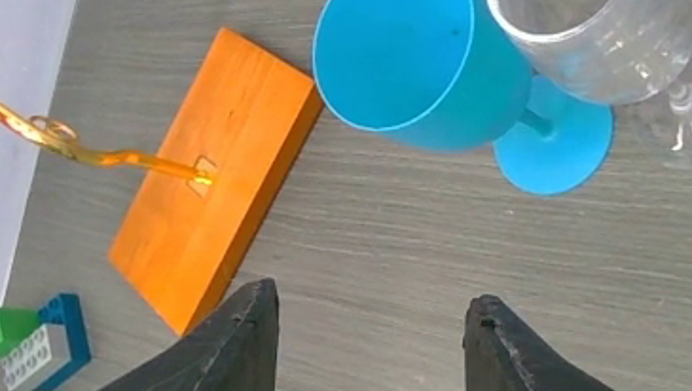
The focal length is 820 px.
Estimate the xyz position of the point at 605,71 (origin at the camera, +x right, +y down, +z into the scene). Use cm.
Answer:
(9.7, -4.6, 30.3)

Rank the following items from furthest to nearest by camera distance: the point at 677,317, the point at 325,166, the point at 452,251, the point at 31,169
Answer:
1. the point at 31,169
2. the point at 325,166
3. the point at 452,251
4. the point at 677,317

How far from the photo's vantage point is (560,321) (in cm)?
44.8

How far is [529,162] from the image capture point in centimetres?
47.6

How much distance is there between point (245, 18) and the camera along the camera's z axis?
0.665 meters

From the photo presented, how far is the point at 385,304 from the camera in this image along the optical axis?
52.3 cm

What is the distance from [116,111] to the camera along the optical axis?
2.449ft

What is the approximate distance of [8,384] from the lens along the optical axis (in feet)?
2.285

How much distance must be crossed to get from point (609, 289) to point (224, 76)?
337 millimetres

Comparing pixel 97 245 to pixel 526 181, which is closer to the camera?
pixel 526 181

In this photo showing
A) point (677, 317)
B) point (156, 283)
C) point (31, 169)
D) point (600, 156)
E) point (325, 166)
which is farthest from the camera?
point (31, 169)

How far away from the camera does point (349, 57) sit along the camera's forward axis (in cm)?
38.6

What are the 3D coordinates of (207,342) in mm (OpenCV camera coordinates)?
(-19, 20, 112)

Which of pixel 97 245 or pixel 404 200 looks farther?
pixel 97 245

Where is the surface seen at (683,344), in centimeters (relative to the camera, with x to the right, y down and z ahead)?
(17.1, 7.5, 40.5)

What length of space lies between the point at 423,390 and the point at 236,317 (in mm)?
389

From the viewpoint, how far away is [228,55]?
636mm

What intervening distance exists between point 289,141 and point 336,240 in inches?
3.15

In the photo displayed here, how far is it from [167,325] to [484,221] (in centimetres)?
28.6

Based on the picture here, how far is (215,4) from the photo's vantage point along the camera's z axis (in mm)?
694

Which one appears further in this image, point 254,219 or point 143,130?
point 143,130

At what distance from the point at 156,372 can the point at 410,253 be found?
16.70 inches

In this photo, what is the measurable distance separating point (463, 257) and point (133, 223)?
0.977 ft
